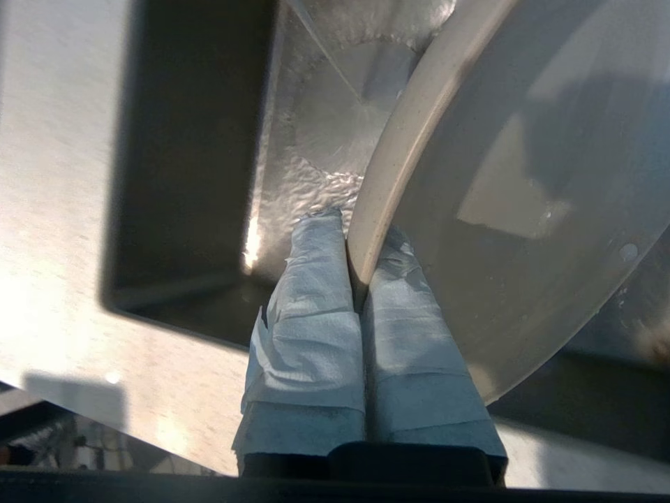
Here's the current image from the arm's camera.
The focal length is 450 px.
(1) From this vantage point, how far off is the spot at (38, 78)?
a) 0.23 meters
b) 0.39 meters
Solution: b
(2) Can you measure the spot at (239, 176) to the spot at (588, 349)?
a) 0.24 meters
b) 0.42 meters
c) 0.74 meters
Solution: b
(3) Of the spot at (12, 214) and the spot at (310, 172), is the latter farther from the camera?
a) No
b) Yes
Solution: b
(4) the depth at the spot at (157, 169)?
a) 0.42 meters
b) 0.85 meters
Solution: a
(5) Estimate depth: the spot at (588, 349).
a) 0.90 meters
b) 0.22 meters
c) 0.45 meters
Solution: c
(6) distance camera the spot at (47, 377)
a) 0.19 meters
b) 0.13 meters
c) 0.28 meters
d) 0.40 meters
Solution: d
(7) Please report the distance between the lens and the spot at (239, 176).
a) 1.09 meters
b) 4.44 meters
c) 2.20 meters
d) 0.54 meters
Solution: d
